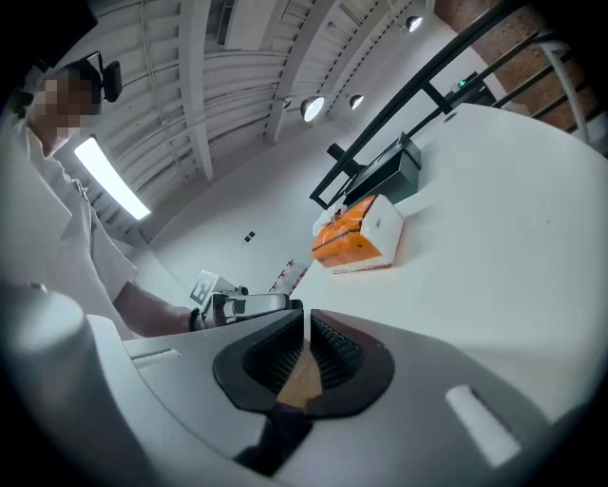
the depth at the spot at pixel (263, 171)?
114.8in.
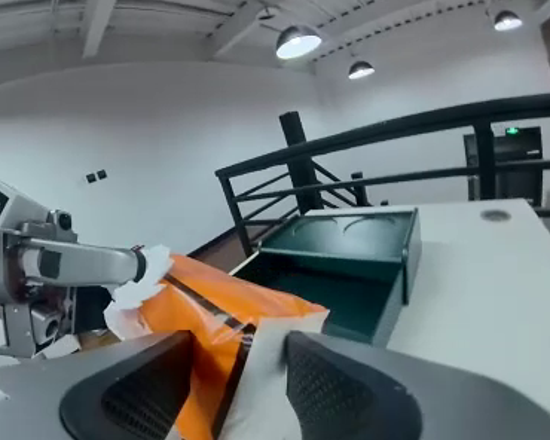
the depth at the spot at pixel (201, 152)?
109.9in.
